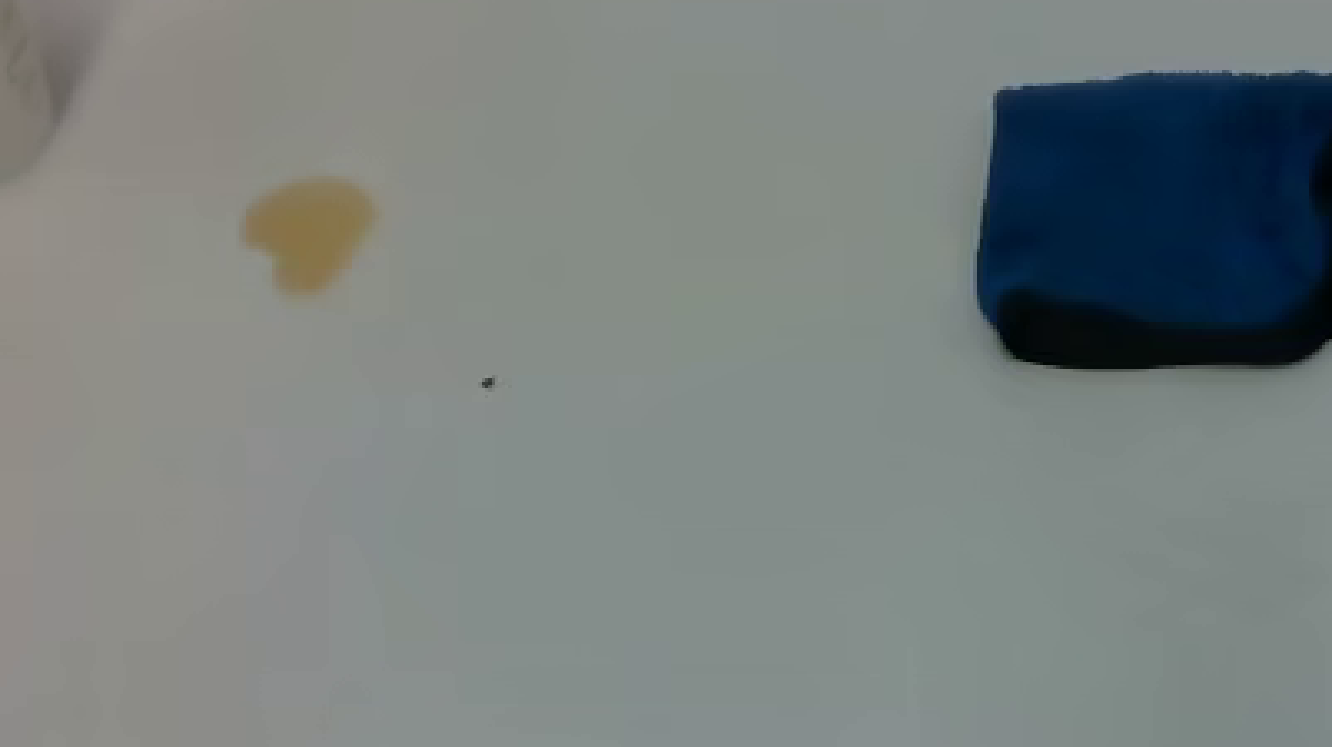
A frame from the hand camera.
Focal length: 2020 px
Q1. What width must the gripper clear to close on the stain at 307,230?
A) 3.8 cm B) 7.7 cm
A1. A)

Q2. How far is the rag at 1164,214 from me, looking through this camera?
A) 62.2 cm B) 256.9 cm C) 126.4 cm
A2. A)

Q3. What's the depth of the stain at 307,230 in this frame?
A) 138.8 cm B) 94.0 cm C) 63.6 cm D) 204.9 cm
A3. C)

